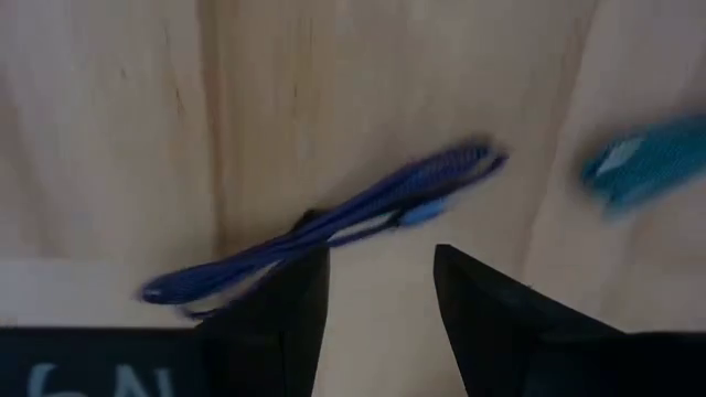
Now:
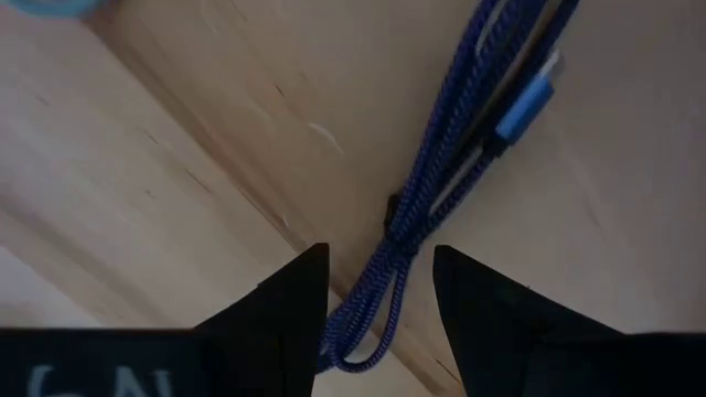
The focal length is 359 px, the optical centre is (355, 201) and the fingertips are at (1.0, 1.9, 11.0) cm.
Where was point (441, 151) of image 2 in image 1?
[371, 204]
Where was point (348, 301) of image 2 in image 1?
[223, 263]
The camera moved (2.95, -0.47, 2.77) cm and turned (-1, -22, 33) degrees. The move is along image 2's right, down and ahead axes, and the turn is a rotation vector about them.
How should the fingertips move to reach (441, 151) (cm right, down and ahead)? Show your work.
Match in image 1: (371, 204)
Lens distortion: small
Without the rotation = (371, 204) rotated by (1, 22, -33) degrees = (508, 146)
Shift in x = 508 - 441 = 67 px
Pixels from centre = 508 - 355 = 153 px
Depth = (focal length * move right - pixels from centre * move ahead) / shift = (359 * 2.95 - 153 * 2.77) / 67 = (1059.05 - 423.81) / 67 = 635.24 / 67 = 9.5 cm
Right of the camera = (x - centre x) * depth / focal length = (441 - 355) * 9.5 / 359 = 2.3 cm
Down from the camera = (y - centre y) * depth / focal length = (151 - 201) * 9.5 / 359 = -1.3 cm
Offset = (right, down, depth) - fingertips = (2.3, -1.3, 9.5) - (1.0, 1.9, 11.0) = (1.3, -3.2, -1.5) cm
Between the fingers? no
